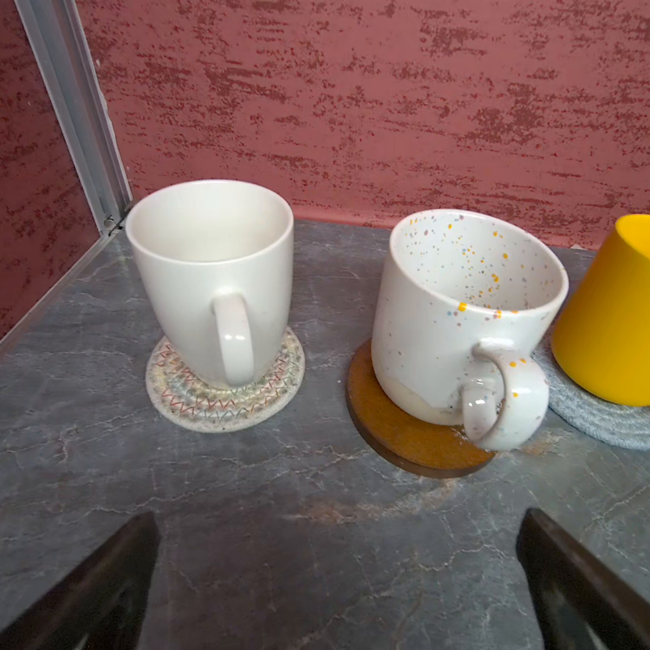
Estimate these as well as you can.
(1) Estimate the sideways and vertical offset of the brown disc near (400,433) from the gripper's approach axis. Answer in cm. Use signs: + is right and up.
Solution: 3.8, -6.7
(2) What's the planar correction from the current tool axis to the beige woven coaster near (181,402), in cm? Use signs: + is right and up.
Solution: -9.7, -5.7
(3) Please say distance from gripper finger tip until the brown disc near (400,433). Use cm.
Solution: 13.1
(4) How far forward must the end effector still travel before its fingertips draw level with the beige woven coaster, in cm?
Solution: 12.2
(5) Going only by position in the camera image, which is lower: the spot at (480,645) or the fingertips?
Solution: the spot at (480,645)
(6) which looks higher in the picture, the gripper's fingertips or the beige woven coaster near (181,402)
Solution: the beige woven coaster near (181,402)
